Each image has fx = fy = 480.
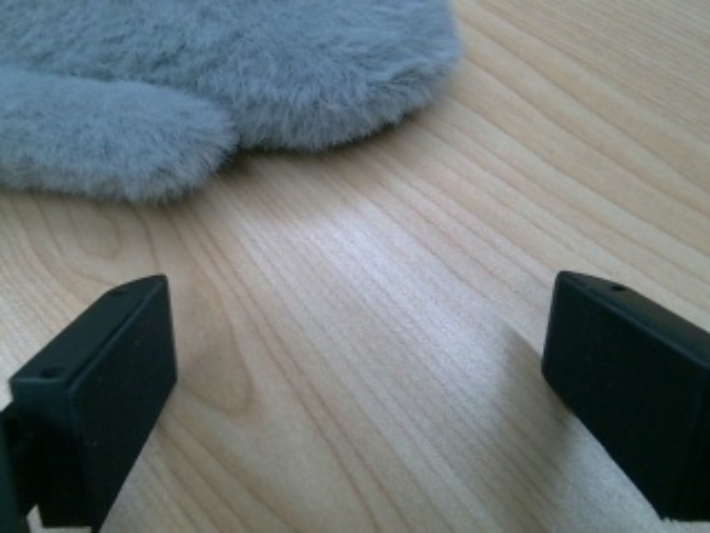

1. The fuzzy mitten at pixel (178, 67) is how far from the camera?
4.3 inches
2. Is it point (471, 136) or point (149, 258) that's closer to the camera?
point (149, 258)
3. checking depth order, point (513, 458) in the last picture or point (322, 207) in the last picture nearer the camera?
point (513, 458) in the last picture
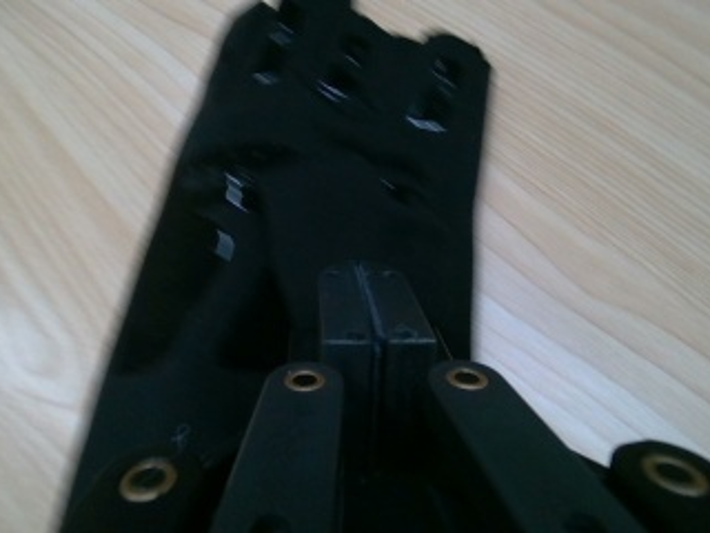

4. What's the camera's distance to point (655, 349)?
5.5 inches
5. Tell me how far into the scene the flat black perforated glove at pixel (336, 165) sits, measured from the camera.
6.1 inches
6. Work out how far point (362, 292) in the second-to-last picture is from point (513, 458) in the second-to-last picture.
1.8 inches
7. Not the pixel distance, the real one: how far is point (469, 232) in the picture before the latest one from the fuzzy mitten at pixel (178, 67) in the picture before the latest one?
3.2 inches
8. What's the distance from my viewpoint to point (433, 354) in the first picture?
4.2 inches
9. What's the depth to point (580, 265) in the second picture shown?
5.9 inches
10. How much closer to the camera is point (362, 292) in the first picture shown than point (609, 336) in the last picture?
1.1 inches
